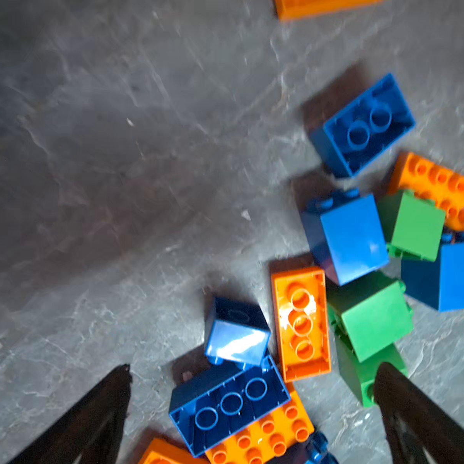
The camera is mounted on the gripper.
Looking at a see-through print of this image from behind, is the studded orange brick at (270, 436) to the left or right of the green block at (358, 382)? right
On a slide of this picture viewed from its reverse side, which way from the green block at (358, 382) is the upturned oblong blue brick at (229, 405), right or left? right
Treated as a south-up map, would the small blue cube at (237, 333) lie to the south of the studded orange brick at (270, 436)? yes
